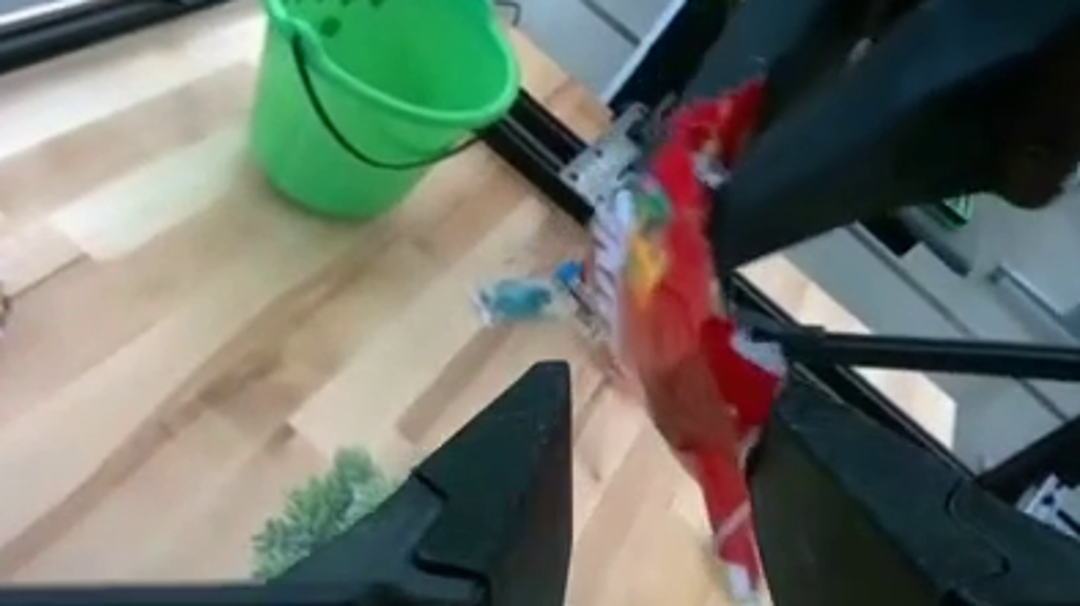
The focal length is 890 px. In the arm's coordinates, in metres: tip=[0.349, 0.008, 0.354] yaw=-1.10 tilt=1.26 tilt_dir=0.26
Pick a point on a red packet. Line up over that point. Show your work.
Red packet: at (711, 377)
Where the gripper would land: (662, 401)
Gap right in the image ≈ 0.002 m
Gap up in the image ≈ -0.001 m
Image right, in the arm's axes = (cos(yaw), sin(yaw)) = (cos(-1.10), sin(-1.10)) = (0.454, -0.891)
Image up, in the arm's axes = (-sin(yaw), cos(yaw)) = (0.891, 0.454)
Move = gap right × image right + gap up × image up = 0.002 × (0.454, -0.891) + (-0.001) × (0.891, 0.454) = (0.000, -0.002) m
Goal = tip + move = (0.349, 0.008) + (0.000, -0.002) = (0.349, 0.006) m
Distance to move = √(0.000² + (-0.002)²) = 0.002 m
Lined up before the move (within 0.02 m)? 0.002 < 0.02, so yes
